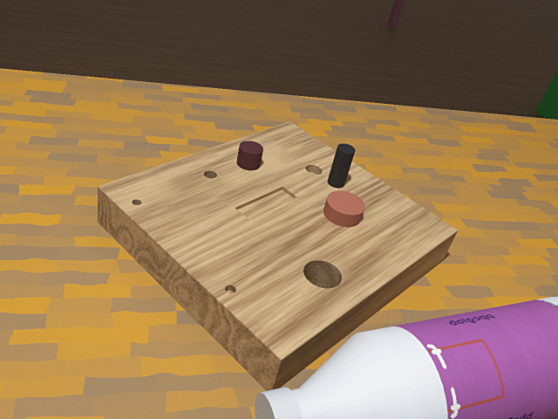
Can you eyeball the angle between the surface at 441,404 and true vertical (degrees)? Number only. 45
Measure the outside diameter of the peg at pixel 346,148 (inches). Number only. 0.6
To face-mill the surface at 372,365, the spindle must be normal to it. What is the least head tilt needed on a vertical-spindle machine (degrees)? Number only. 28
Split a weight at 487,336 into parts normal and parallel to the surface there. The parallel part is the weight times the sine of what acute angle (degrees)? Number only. 2
